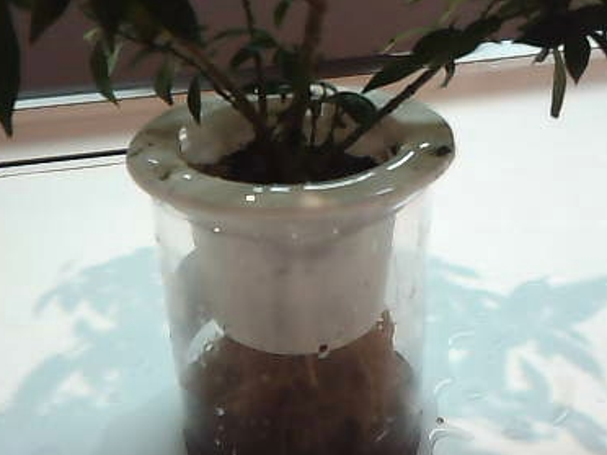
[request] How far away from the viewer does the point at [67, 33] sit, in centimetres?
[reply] 67.0 cm
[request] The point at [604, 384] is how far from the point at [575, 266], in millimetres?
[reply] 101 mm
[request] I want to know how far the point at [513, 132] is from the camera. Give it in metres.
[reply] 0.603 m
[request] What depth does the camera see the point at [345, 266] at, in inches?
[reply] 9.5 in
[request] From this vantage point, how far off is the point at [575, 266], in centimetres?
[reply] 42.9 cm
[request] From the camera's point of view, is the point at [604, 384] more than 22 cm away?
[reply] Yes
